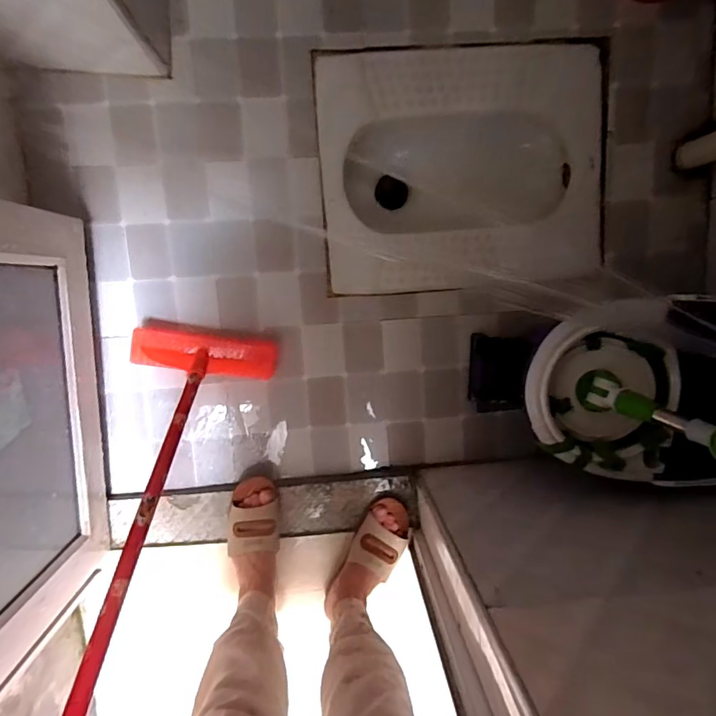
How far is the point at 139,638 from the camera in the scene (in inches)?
42.89

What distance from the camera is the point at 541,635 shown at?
486 millimetres

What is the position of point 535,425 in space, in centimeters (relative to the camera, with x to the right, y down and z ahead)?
(26.8, 10.2, 71.8)

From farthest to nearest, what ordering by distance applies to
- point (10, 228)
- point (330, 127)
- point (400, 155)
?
point (400, 155) → point (330, 127) → point (10, 228)

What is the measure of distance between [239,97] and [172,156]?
0.154 metres

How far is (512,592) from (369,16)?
35.05 inches

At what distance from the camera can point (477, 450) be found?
92.2 centimetres

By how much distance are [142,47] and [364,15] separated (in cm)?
36.0

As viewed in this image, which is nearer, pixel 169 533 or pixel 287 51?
pixel 287 51

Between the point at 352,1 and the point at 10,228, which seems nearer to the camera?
the point at 10,228

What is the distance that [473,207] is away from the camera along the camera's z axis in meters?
0.993

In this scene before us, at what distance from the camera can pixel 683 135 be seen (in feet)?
2.832

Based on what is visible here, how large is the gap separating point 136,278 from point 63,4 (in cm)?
39.6

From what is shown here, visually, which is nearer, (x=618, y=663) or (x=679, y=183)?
(x=618, y=663)

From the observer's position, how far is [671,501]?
2.333ft

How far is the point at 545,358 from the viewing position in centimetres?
69.4

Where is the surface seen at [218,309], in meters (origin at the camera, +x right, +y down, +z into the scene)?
(-0.256, -0.089, 0.873)

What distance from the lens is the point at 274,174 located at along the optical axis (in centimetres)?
84.5

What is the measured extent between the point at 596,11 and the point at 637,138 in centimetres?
22.6

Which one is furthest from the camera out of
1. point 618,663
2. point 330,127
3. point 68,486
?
point 330,127

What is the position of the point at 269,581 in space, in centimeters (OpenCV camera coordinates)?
(-15.3, 38.7, 82.2)

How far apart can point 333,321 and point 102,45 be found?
21.10 inches

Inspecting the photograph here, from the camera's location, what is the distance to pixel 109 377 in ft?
2.846
